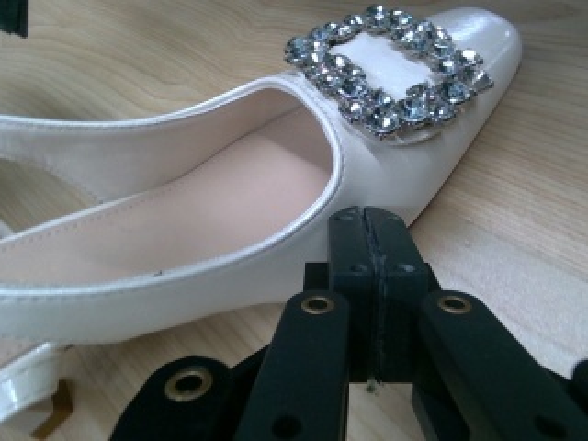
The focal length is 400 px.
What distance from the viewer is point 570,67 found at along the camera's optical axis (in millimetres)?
128

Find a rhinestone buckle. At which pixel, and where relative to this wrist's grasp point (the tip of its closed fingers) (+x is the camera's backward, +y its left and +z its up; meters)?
[388, 70], offset (0.018, -0.004, 0.042)

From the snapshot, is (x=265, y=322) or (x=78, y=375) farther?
(x=78, y=375)

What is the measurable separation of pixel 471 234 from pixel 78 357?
0.15 m

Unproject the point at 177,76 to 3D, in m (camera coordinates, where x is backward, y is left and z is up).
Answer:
(-0.224, 0.063, 0.079)

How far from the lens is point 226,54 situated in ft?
0.70

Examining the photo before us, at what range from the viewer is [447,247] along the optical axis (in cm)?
12.0

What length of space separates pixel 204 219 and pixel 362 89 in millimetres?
81

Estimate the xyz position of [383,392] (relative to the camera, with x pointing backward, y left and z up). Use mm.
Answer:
(-110, -25, -48)

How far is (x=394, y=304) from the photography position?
0.07 m

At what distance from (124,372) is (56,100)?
0.648 ft

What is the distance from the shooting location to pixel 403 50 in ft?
0.31

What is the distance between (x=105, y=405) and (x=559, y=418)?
0.15 metres

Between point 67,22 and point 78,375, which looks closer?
point 78,375

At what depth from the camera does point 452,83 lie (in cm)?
9.0

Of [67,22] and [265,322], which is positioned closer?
[265,322]

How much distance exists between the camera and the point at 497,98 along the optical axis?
5.16 inches

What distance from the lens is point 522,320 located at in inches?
4.05
